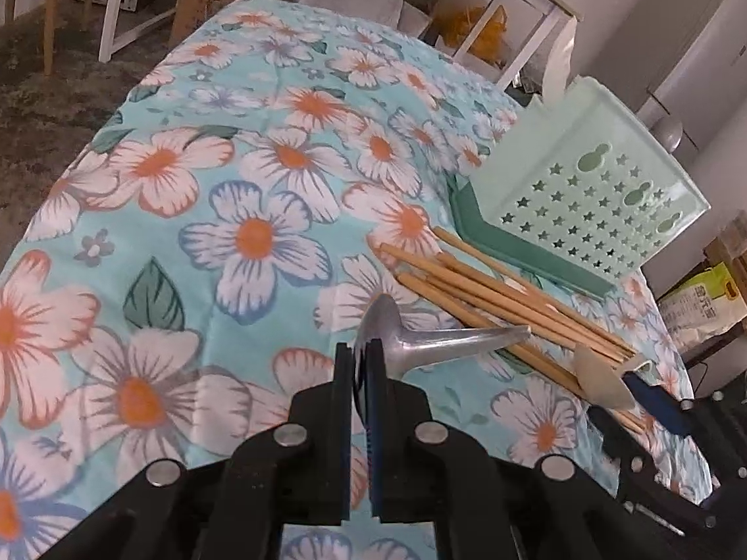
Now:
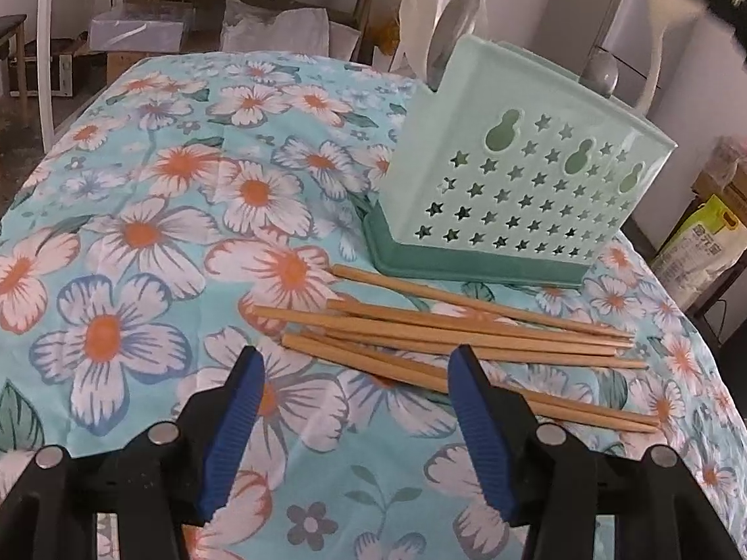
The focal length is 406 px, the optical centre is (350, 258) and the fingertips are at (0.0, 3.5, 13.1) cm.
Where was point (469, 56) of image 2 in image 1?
[587, 94]
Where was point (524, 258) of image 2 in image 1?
[570, 262]
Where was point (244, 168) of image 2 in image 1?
[369, 124]
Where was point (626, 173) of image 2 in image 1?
[666, 217]
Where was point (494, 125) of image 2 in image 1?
[589, 151]
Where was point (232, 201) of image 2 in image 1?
[363, 150]
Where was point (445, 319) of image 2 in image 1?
[515, 292]
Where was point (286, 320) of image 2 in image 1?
[402, 259]
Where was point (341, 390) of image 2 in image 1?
[440, 326]
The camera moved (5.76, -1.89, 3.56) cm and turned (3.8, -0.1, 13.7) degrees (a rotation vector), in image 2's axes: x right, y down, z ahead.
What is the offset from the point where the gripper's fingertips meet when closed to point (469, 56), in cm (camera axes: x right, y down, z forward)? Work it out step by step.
Same point in image 1: (587, 94)
Lens distortion: too large to triangulate
Depth by eye ≈ 15.8 cm
Right of the camera ≈ 5.2 cm
Down from the camera ≈ -8.9 cm
From the fingertips = (right, down, depth) − fingertips = (5.2, -8.9, 15.8) − (0.0, 3.5, 13.1) = (5.2, -12.4, 2.7) cm
Between the fingers? no
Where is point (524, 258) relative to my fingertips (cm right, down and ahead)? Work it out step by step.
Same point in image 1: (570, 262)
Lens distortion: too large to triangulate
Depth by eye ≈ 25.7 cm
Right of the camera ≈ 11.7 cm
Down from the camera ≈ 0.0 cm
From the fingertips = (right, down, depth) − fingertips = (11.7, 0.0, 25.7) − (0.0, 3.5, 13.1) = (11.7, -3.5, 12.6) cm
Between the fingers? no
